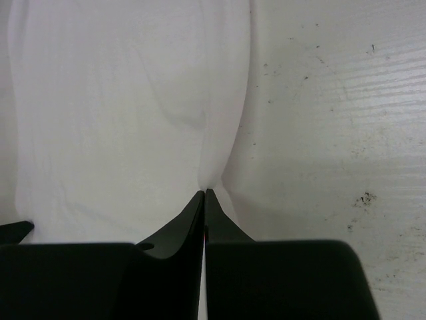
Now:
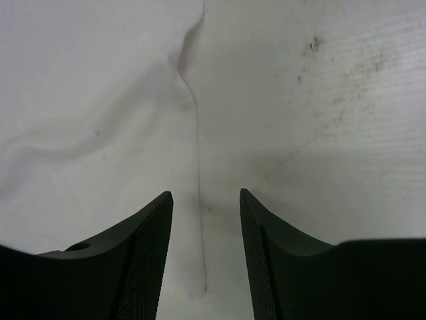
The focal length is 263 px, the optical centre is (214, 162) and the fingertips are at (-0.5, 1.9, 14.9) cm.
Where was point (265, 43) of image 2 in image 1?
[314, 186]
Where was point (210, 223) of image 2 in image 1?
out of view
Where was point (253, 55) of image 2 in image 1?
[302, 194]
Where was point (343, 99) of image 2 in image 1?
[397, 257]
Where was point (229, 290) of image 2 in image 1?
out of view
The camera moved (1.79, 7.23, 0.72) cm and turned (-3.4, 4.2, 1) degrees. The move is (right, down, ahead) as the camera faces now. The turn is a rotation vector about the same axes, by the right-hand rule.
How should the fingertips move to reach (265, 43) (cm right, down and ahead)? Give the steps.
Same point in image 1: (314, 186)
Lens distortion: small
Corrected for the turn = (314, 186) rotated by (3.4, -4.2, -1) degrees = (292, 168)
Disparity in y = 168 - 43 = 125 px
Pixels from centre = 168 - 162 = 6 px
Depth = (focal length * move down - pixels from centre * move ahead) / disparity = (263 * 7.23 - 6 * 0.72) / 125 = (1901.49 - 4.32) / 125 = 1897.17 / 125 = 15.2 cm
Right of the camera = (x - centre x) * depth / focal length = (265 - 214) * 15.2 / 263 = 2.9 cm
Down from the camera = (y - centre y) * depth / focal length = (43 - 162) * 15.2 / 263 = -6.9 cm
From the fingertips = (right, down, depth) - fingertips = (2.9, -6.9, 15.2) - (-0.5, 1.9, 14.9) = (3.4, -8.8, 0.3) cm
Between the fingers? no
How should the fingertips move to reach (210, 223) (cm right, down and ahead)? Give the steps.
Same point in image 1: out of view, so can't triangulate
Depth ~ 17.9 cm
Right of the camera = (x - centre x) * depth / focal length = (210 - 214) * 17.9 / 263 = -0.3 cm
Down from the camera = (y - centre y) * depth / focal length = (223 - 162) * 17.9 / 263 = 4.2 cm
From the fingertips = (right, down, depth) - fingertips = (-0.3, 4.2, 17.9) - (-0.5, 1.9, 14.9) = (0.2, 2.3, 3.0) cm
Between the fingers? no
